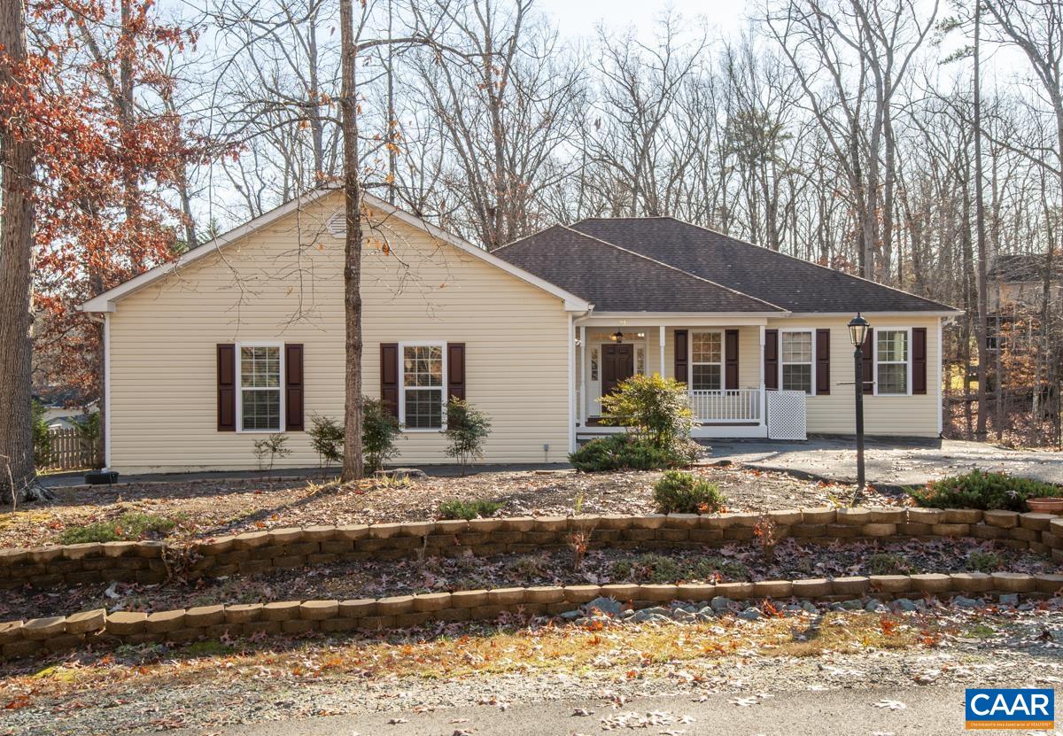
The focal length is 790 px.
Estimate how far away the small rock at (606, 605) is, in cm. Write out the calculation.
Edges: (585, 605), (623, 608)
True size ≈ 31.0 cm
Size in the image = √((623 − 585)² + (608 − 605)²) = 38 px
Depth = focal length × true size ÷ size in the image = 790 × 31.0 ÷ 38 = 644.5 cm
